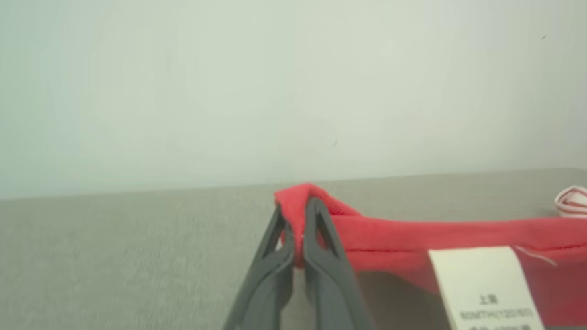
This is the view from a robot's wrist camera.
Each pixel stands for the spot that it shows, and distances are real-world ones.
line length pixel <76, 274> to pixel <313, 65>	44 cm
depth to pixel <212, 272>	26 cm
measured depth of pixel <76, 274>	25 cm
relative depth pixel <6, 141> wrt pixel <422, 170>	-18 cm
